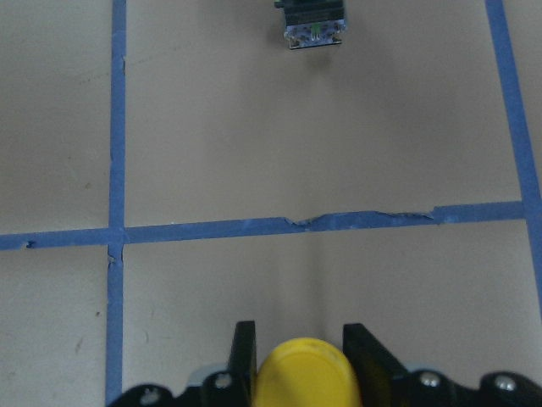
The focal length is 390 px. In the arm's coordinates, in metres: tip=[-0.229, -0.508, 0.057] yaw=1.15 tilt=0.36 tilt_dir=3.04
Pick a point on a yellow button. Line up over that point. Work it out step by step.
Yellow button: pixel (306, 372)
Where the gripper would land: (301, 345)
Error right in the image: about 0.002 m
Error up in the image: about -0.007 m
Image right, in the arm's axes = (cos(yaw), sin(yaw)) = (cos(1.15), sin(1.15)) = (0.408, 0.913)
Image up, in the arm's axes = (-sin(yaw), cos(yaw)) = (-0.913, 0.408)
Move = error right * image right + error up * image up = 0.002 * (0.408, 0.913) + (-0.007) * (-0.913, 0.408) = (0.007, -0.001) m
Goal = tip + move = (-0.229, -0.508) + (0.007, -0.001) = (-0.222, -0.509) m
Length of the move = sqrt(0.007^2 + (-0.001)^2) = 0.007 m
Lined up to begin with (within 0.02 m)? 0.007 < 0.02, so yes
